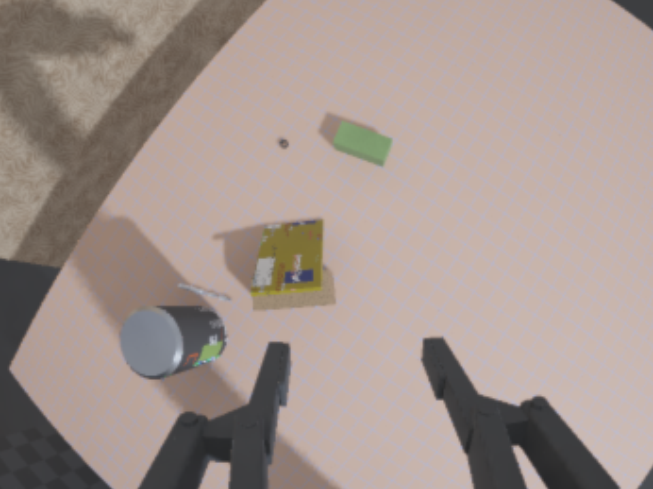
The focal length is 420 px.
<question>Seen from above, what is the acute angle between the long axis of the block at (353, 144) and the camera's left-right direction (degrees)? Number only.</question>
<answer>23</answer>
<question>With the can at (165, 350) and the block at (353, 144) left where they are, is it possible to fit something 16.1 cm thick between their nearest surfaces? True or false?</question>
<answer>True.</answer>
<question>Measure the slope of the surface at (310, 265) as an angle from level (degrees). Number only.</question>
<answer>43</answer>
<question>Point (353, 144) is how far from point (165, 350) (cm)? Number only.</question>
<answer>28.0</answer>
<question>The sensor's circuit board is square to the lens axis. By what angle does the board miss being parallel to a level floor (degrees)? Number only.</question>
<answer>10</answer>
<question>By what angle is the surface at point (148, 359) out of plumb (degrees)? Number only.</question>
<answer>90</answer>
